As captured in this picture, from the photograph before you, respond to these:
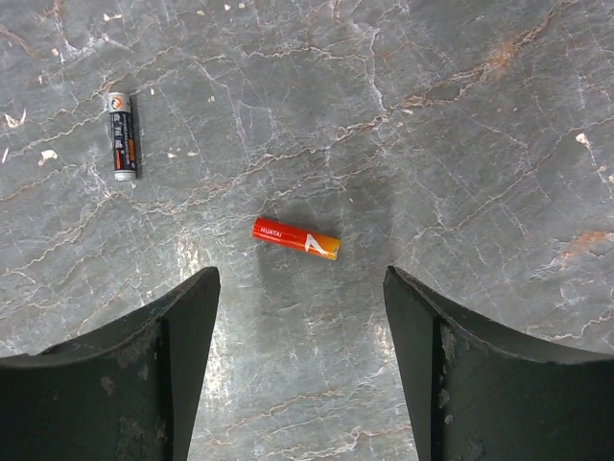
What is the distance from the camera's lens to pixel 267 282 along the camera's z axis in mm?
192

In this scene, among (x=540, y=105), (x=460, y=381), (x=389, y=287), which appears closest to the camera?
(x=460, y=381)

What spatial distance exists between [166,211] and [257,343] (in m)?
0.082

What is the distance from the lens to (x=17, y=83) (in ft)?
0.621

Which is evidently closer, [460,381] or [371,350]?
[460,381]

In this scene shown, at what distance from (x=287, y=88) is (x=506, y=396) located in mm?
163

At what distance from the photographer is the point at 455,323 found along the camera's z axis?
0.295ft

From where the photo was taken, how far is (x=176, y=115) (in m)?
0.188

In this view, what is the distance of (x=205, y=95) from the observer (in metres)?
0.186

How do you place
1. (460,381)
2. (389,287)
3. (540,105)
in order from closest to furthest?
(460,381), (389,287), (540,105)

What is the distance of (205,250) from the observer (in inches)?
7.55

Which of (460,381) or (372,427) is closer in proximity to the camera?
(460,381)

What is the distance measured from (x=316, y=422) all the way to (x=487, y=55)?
0.204 meters

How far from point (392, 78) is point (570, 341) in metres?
0.160

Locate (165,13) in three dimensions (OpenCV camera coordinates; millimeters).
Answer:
(-69, -108, 184)

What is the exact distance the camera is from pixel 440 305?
10.2 cm

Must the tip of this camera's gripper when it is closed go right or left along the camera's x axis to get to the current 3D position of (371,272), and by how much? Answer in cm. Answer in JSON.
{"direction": "right", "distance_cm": 3.6}

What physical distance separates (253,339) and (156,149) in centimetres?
10.9

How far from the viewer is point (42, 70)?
18.8 centimetres

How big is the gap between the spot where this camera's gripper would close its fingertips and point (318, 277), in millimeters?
43

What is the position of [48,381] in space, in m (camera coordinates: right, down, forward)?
(-0.035, 0.020, 0.050)

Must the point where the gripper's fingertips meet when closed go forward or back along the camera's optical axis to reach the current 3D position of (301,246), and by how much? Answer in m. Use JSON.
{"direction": "forward", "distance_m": 0.031}

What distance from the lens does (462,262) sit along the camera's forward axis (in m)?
0.188

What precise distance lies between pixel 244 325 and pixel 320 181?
0.083 metres

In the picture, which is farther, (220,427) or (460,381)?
(220,427)

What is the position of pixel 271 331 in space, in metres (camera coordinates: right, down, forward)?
(-0.017, 0.052, 0.193)

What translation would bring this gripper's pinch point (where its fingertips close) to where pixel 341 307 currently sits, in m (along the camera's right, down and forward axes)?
(0.020, 0.021, 0.042)
